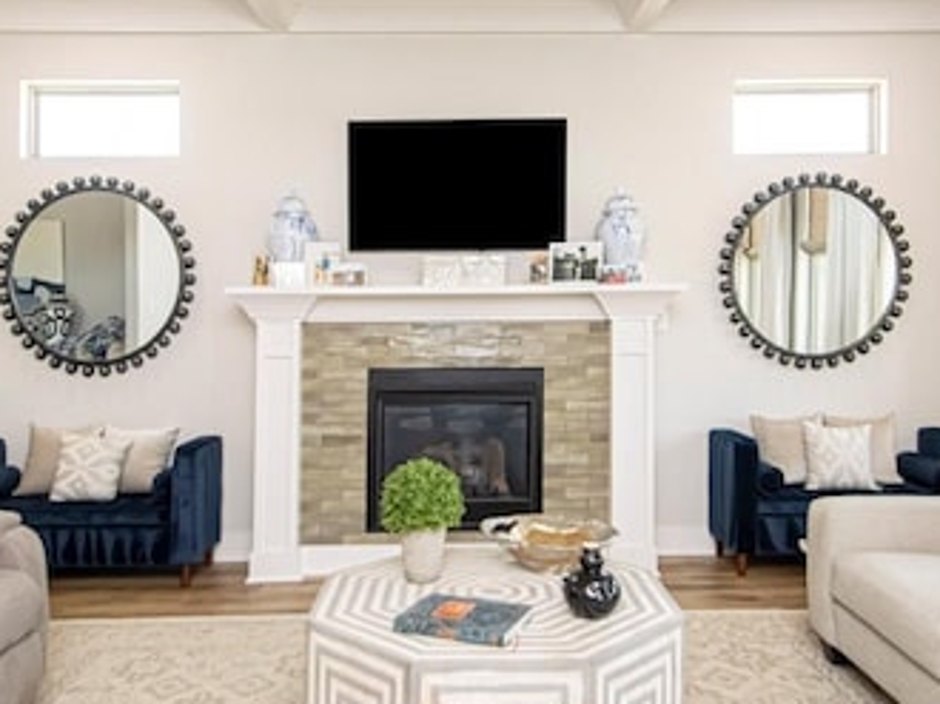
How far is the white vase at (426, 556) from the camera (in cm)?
251.0
